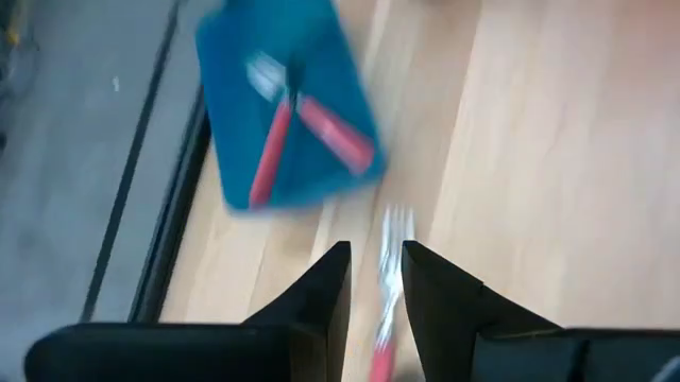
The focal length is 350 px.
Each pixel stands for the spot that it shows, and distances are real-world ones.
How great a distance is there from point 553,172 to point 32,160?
8.382 ft

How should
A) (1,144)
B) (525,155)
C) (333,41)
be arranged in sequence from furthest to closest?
(1,144), (333,41), (525,155)

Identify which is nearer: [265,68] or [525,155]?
[525,155]

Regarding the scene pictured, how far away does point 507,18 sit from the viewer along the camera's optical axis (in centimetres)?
27.7

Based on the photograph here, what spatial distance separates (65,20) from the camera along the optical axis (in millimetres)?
2062

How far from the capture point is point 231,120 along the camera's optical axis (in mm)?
298

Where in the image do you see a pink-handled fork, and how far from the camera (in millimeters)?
(388,277), 274 millimeters

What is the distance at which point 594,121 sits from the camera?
24.3 centimetres

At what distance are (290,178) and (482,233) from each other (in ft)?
0.560

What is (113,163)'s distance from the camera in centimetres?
169.2

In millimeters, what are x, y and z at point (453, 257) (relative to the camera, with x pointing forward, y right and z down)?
(260, 83, 48)

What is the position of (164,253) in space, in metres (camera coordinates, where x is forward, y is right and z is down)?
(0.343, -0.179, 0.059)

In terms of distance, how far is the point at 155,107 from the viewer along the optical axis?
1656mm

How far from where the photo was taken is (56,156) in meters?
1.860

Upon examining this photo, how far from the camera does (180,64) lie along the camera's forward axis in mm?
1652

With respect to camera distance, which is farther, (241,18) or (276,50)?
(276,50)

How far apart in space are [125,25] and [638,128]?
2.307 metres

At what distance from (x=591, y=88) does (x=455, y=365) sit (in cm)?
26.4
